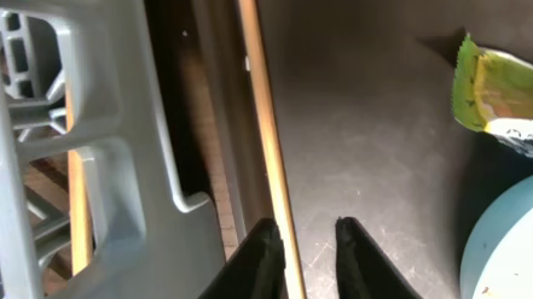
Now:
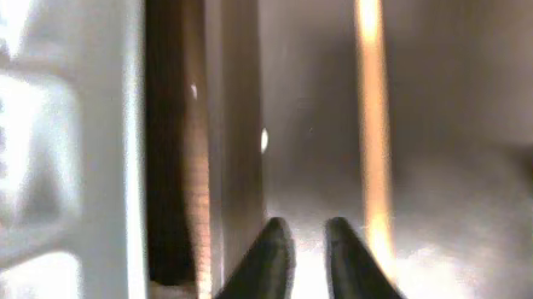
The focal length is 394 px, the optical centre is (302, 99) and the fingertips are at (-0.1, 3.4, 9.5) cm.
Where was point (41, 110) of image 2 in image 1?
[87, 35]
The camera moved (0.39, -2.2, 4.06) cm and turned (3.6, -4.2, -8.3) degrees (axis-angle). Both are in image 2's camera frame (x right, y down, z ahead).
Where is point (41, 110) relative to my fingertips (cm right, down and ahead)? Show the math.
Match in image 1: (87, 35)
Lens distortion: small
Corrected for the turn = (87, 35) rotated by (-3.6, 4.2, 8.3) degrees = (134, 35)
Disparity in x = 134 - 41 = 93 px
Pixels from centre = 134 - 302 = -168 px
Depth = (focal length * move right - pixels from centre * move ahead) / disparity = (394 * 0.39 - (-168) * 4.06) / 93 = (153.66 - (-682.08)) / 93 = 835.74 / 93 = 9.0 cm
Right of the camera = (x - centre x) * depth / focal length = (41 - 302) * 9.0 / 394 = -6.0 cm
Down from the camera = (y - centre y) * depth / focal length = (110 - 99) * 9.0 / 394 = 0.3 cm
Offset = (right, down, depth) - fingertips = (-6.0, 0.3, 9.0) - (-0.1, 3.4, 9.5) = (-5.9, -3.1, -0.5) cm
Is that point where the fingertips would close? no
